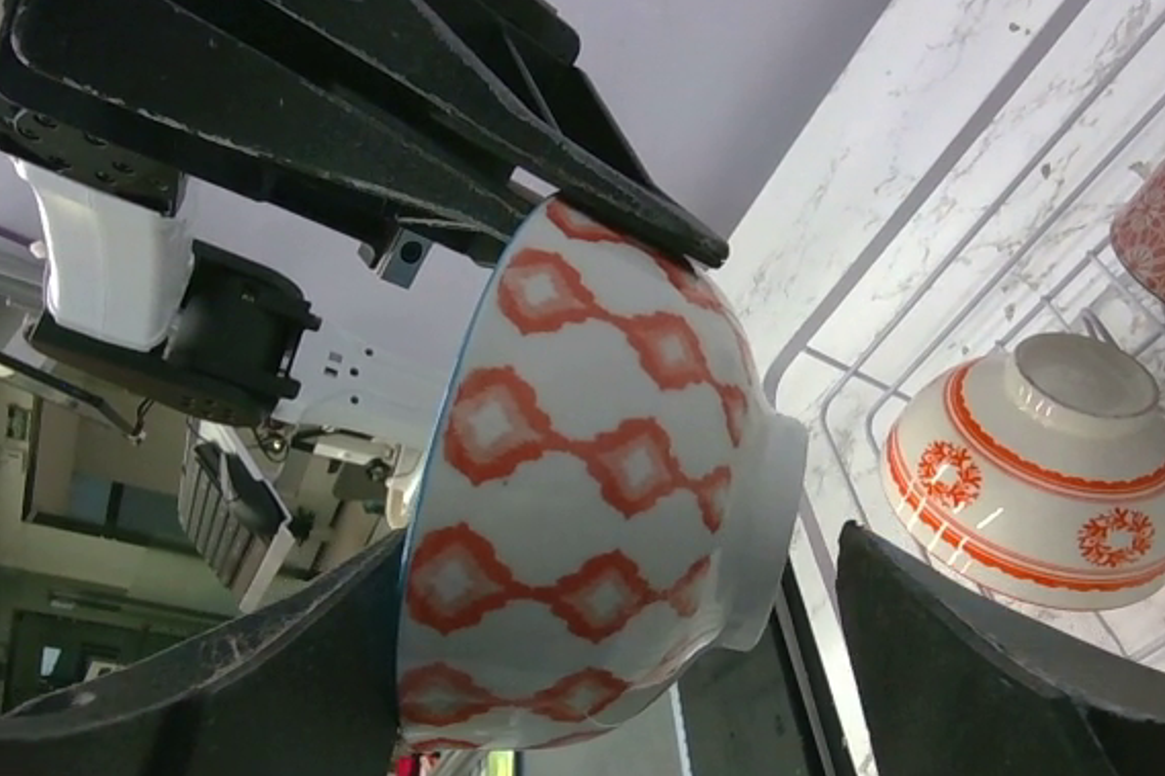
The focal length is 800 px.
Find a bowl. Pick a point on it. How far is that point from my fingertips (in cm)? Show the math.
Where the fingertips would meet: at (630, 546), depth ≈ 14.9 cm
Bowl: at (1039, 473), depth ≈ 26.5 cm
Ahead = object depth − fingertip depth = 26.5 − 14.9 = 11.6 cm
Right of the fingertips ≈ 13.4 cm
Down from the fingertips ≈ -0.7 cm
Total distance = √(ahead² + right² + down²) = √(11.6² + 13.4² + (-0.7)²) = 17.7 cm
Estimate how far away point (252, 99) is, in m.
0.142
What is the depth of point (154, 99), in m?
0.139
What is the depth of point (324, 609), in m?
0.103
